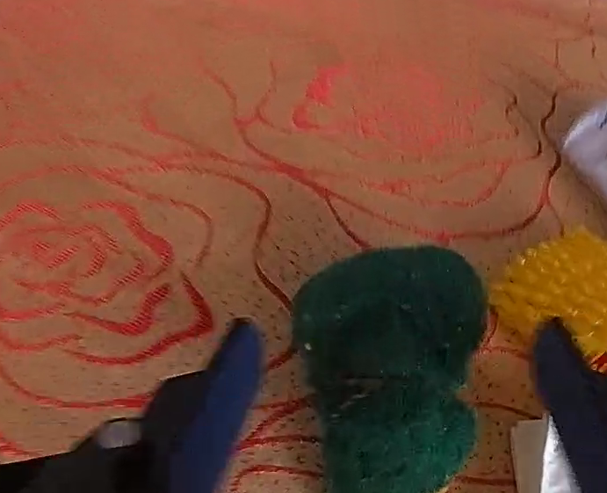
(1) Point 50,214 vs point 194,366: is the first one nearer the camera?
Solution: No
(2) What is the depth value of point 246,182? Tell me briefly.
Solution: In this image, the depth of point 246,182 is roughly 179 mm.
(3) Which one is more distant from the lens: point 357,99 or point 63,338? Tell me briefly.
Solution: As for point 357,99 and point 63,338, the farther away is point 357,99.
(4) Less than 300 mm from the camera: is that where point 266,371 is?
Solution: Yes
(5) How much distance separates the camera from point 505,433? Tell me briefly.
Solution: Measured from the camera, point 505,433 is 135 mm away.
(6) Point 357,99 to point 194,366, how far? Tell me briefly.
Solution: Point 357,99 and point 194,366 sit about 125 mm from each other.
